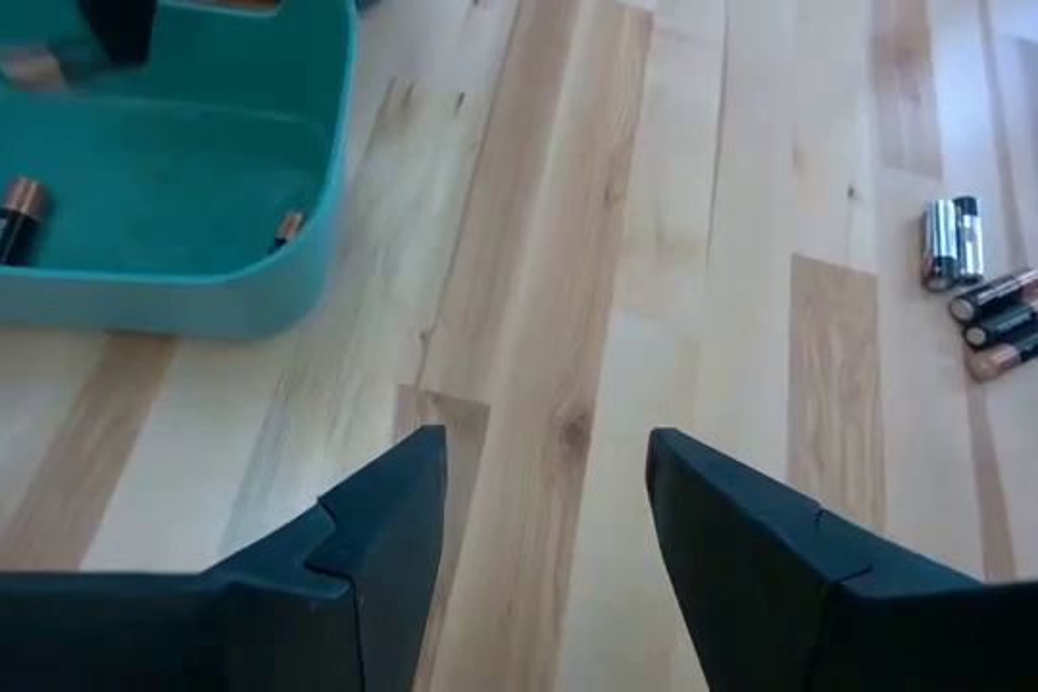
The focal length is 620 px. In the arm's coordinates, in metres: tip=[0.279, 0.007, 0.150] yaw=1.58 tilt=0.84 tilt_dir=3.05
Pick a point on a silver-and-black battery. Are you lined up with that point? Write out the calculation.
Silver-and-black battery: at (940, 239)
Where the gripper would land if it went straight down: (485, 578)
Offset right in the image ≈ 0.229 m
Offset up in the image ≈ 0.161 m
Image right, in the arm's axes = (cos(yaw), sin(yaw)) = (cos(1.58), sin(1.58)) = (-0.009, 1.000)
Image up, in the arm's axes = (-sin(yaw), cos(yaw)) = (-1.000, -0.009)
Move = offset right · image right + offset up · image up = 0.229 · (-0.009, 1.000) + 0.161 · (-1.000, -0.009) = (-0.163, 0.228) m
Target = tip + move = (0.279, 0.007) + (-0.163, 0.228) = (0.116, 0.235) m
Length of the move = √((-0.163)² + 0.228²) = 0.280 m
Lined up (within 0.02 m)? 0.280 ≥ 0.02, so no
